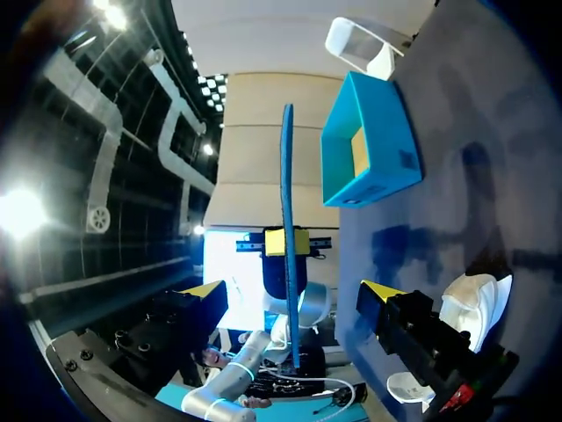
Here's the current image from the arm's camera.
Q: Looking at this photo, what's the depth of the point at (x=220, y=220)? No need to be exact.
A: 1.9 meters
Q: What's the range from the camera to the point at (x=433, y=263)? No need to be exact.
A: 0.3 meters
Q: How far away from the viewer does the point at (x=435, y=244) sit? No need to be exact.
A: 0.3 meters
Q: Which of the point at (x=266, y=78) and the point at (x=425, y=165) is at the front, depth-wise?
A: the point at (x=425, y=165)
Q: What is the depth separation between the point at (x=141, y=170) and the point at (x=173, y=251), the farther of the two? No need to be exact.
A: 1.3 meters
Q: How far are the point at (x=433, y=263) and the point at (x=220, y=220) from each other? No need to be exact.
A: 1.9 meters
